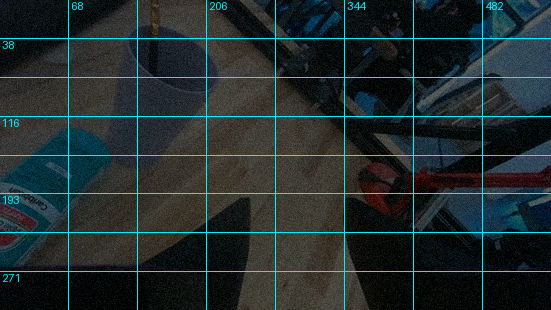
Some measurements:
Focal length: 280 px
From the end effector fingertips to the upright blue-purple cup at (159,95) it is 0.16 meters.
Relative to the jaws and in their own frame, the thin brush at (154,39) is 0.12 meters to the left, 0.07 meters up and 0.16 meters forward.
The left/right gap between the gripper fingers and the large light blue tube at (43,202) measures 0.17 meters to the left.
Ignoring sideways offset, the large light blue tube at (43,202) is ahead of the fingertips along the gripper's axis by 0.07 meters.
